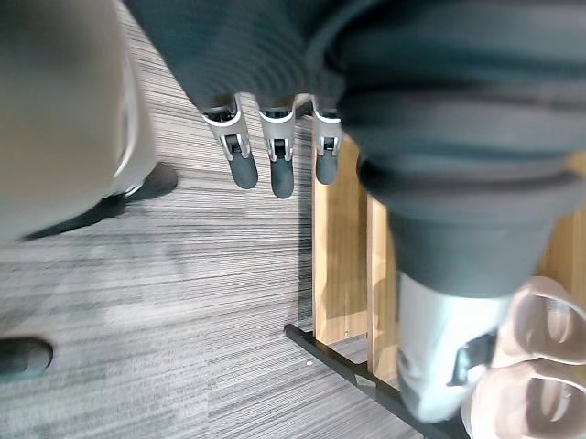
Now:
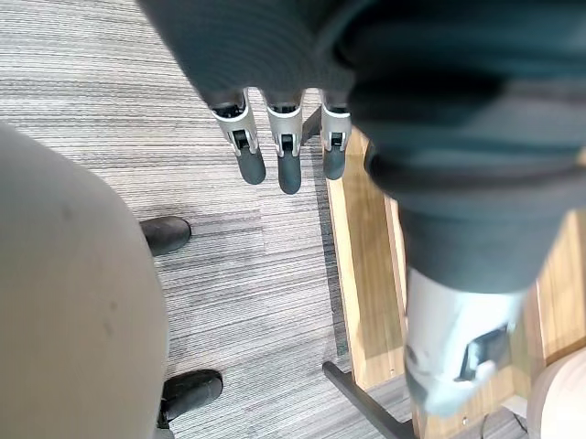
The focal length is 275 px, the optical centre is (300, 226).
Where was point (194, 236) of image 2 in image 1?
[181, 187]
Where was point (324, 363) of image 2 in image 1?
[286, 325]
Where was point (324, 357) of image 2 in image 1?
[287, 320]
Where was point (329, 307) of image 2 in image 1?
[296, 275]
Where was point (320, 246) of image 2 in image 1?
[296, 218]
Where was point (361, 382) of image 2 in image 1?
[320, 338]
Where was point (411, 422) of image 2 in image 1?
[363, 365]
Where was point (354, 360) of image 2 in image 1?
[317, 320]
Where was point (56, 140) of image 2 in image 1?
hidden
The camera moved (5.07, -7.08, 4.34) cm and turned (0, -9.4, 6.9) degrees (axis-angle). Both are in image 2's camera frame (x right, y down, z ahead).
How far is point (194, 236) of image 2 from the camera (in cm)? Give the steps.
In image 1: (181, 187)
Lens distortion: small
Without the rotation = (181, 187) rotated by (0, 9.4, -6.9) degrees = (228, 200)
Disparity in y = 200 - 236 = -36 px
Pixels from centre = 200 - 226 = -26 px
Depth = (focal length * move down - pixels from centre * move ahead) / disparity = (275 * (-7.08) - (-26) * 4.34) / (-36) = (-1947 - (-112.84)) / (-36) = -1834.16 / (-36) = 50.9 cm
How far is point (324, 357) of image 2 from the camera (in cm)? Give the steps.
In image 1: (287, 320)
Lens distortion: small
Without the rotation = (287, 320) rotated by (0, 9.4, -6.9) degrees = (344, 319)
Disparity in y = 319 - 357 = -38 px
Pixels from centre = 319 - 226 = 93 px
Depth = (focal length * move down - pixels from centre * move ahead) / disparity = (275 * (-7.08) - 93 * 4.34) / (-38) = (-1947 - 403.62) / (-38) = -2350.62 / (-38) = 61.9 cm
